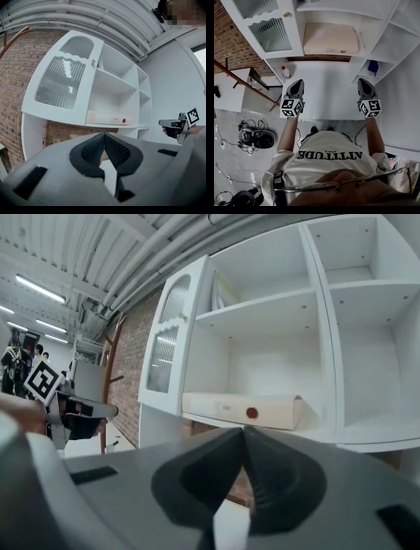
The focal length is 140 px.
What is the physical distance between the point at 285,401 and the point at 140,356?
1.52 m

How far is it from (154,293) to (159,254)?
1.874 ft

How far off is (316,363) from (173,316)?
1.851 ft

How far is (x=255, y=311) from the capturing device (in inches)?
13.75

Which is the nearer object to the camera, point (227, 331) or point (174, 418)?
point (227, 331)

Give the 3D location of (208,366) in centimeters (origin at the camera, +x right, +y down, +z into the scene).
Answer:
(-0.6, -5.5, 51.6)

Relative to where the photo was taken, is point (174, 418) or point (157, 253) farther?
point (157, 253)

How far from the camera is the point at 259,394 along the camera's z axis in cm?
51.7

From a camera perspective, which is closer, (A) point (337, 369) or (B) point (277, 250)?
(A) point (337, 369)

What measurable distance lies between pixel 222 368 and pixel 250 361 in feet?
0.40

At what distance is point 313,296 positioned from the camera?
22.8cm

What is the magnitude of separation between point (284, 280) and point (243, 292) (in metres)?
0.21

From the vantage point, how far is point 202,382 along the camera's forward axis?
49.9 centimetres

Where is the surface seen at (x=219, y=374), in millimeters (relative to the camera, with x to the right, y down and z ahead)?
(34, -27, 561)

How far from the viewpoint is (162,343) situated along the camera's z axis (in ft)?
1.81

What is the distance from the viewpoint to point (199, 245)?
879 millimetres

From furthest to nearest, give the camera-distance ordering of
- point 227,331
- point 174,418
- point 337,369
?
1. point 174,418
2. point 227,331
3. point 337,369

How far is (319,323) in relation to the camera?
27.2 cm

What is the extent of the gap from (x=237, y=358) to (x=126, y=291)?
1976 mm

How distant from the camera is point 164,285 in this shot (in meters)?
1.45

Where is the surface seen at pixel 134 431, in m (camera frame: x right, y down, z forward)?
(-0.744, 0.490, 1.364)

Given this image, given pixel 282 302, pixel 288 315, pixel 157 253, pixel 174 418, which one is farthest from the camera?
pixel 157 253

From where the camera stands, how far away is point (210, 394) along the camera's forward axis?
0.38 metres
